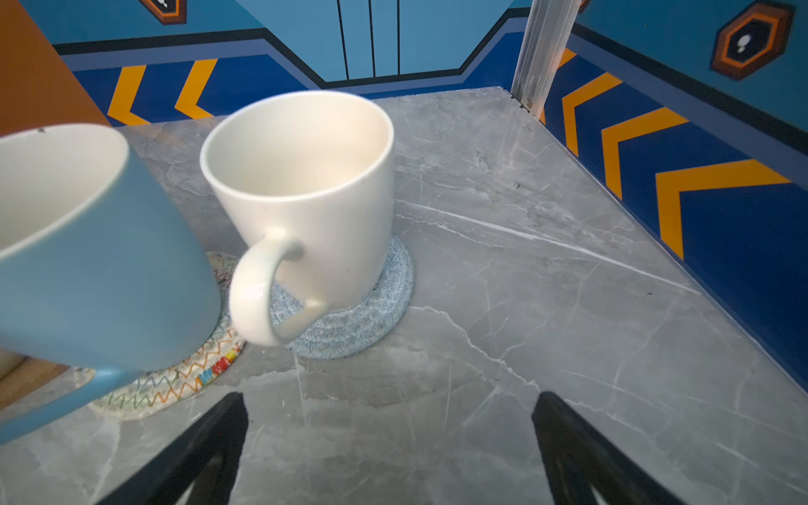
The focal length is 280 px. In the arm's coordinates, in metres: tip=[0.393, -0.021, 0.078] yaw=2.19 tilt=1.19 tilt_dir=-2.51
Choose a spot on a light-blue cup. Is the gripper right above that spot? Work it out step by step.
Light-blue cup: pixel (110, 300)
Where the gripper would land: (394, 444)
Gap right in the picture ≈ -0.111 m
Gap up in the picture ≈ 0.035 m
Picture right, in the arm's axes = (cos(yaw), sin(yaw)) = (cos(2.19), sin(2.19)) = (-0.580, 0.814)
Picture up, in the arm's axes = (-sin(yaw), cos(yaw)) = (-0.814, -0.580)
Move = gap right * picture right + gap up * picture up = -0.111 * (-0.580, 0.814) + 0.035 * (-0.814, -0.580) = (0.036, -0.111) m
Goal = tip + move = (0.393, -0.021) + (0.036, -0.111) = (0.429, -0.132) m
Length of the move = sqrt(0.036^2 + (-0.111)^2) = 0.117 m
Lined up (within 0.02 m)? 0.117 >= 0.02, so no
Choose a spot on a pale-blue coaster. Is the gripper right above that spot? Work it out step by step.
Pale-blue coaster: pixel (349, 330)
Where the gripper would land: (394, 444)
Gap right in the picture ≈ -0.028 m
Gap up in the picture ≈ 0.056 m
Picture right, in the arm's axes = (cos(yaw), sin(yaw)) = (cos(2.19), sin(2.19)) = (-0.580, 0.814)
Picture up, in the arm's axes = (-sin(yaw), cos(yaw)) = (-0.814, -0.580)
Move = gap right * picture right + gap up * picture up = -0.028 * (-0.580, 0.814) + 0.056 * (-0.814, -0.580) = (-0.029, -0.055) m
Goal = tip + move = (0.393, -0.021) + (-0.029, -0.055) = (0.364, -0.076) m
Length of the move = sqrt((-0.029)^2 + (-0.055)^2) = 0.062 m
Lined up (within 0.02 m)? 0.062 >= 0.02, so no
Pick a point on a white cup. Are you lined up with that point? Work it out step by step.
White cup: pixel (296, 160)
Where the gripper would land: (394, 444)
Gap right in the picture ≈ -0.055 m
Gap up in the picture ≈ 0.120 m
Picture right, in the arm's axes = (cos(yaw), sin(yaw)) = (cos(2.19), sin(2.19)) = (-0.580, 0.814)
Picture up, in the arm's axes = (-sin(yaw), cos(yaw)) = (-0.814, -0.580)
Move = gap right * picture right + gap up * picture up = -0.055 * (-0.580, 0.814) + 0.120 * (-0.814, -0.580) = (-0.066, -0.114) m
Goal = tip + move = (0.393, -0.021) + (-0.066, -0.114) = (0.327, -0.135) m
Length of the move = sqrt((-0.066)^2 + (-0.114)^2) = 0.132 m
Lined up (within 0.02 m)? 0.132 >= 0.02, so no
